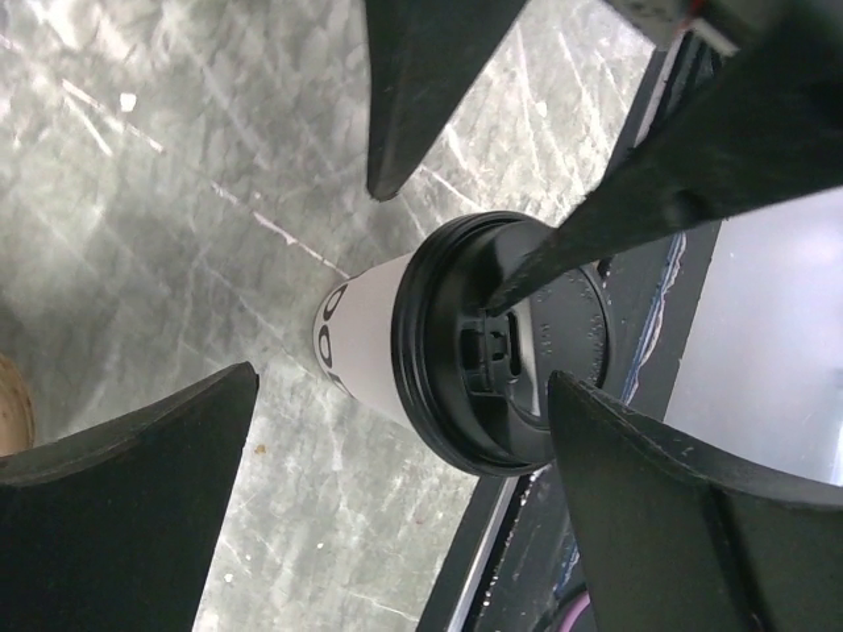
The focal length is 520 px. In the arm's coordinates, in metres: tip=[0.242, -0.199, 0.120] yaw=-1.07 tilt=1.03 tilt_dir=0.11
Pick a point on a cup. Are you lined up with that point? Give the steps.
Cup: pixel (366, 345)
Where the gripper would land if it went straight down: (389, 379)
Error right in the picture ~ 0.006 m (measured in the arm's xy plane; from this camera angle, the point appears left of the landing spot)
Error up in the picture ~ 0.009 m
Picture right, in the arm's axes = (cos(yaw), sin(yaw)) = (cos(-1.07), sin(-1.07)) = (0.480, -0.877)
Picture up, in the arm's axes = (-sin(yaw), cos(yaw)) = (0.877, 0.480)
Move = error right * picture right + error up * picture up = 0.006 * (0.480, -0.877) + 0.009 * (0.877, 0.480) = (0.011, -0.001) m
New position = tip + move = (0.242, -0.199) + (0.011, -0.001) = (0.253, -0.200) m
Distance to move = sqrt(0.011**2 + (-0.001)**2) = 0.011 m
Lined up (within 0.02 m)? 0.011 < 0.02, so yes
